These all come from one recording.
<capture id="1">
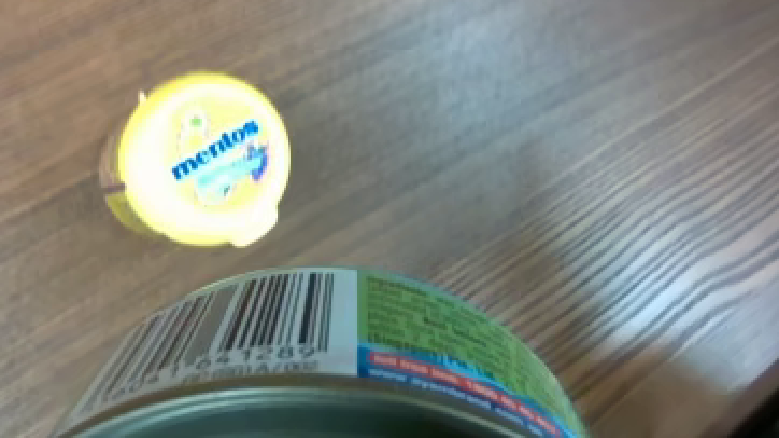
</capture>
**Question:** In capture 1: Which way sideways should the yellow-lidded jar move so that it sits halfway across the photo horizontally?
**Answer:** Right

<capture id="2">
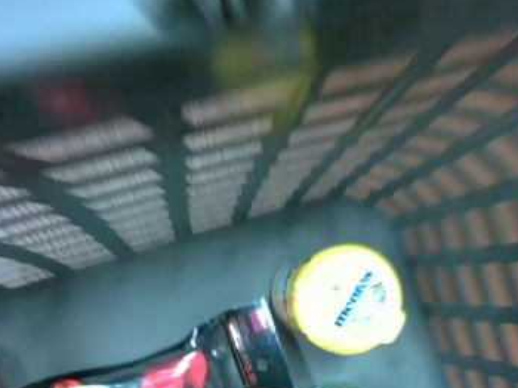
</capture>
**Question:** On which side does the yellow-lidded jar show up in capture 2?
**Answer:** Right

